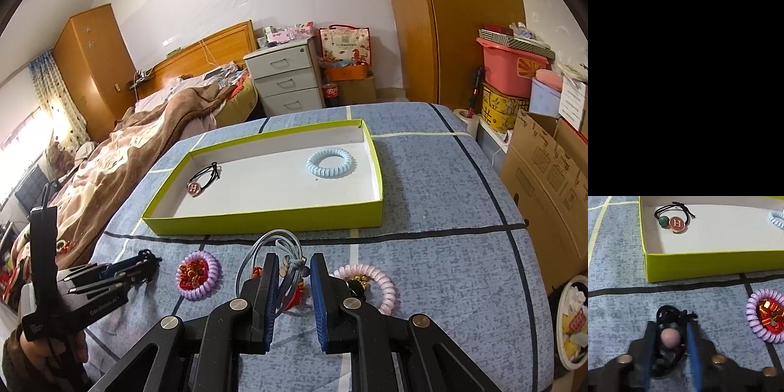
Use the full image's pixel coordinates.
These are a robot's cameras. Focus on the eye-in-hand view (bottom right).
Q1. To pick up the pale pink bead near <669, 335>, how wide is it across? Use mm. No need to be exact. Format: JSON
A1. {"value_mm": 13}

Q2. The blue-grey patterned bed cover near <606, 330> — depth? Use mm. No need to be exact. Format: JSON
A2. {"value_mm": 120}

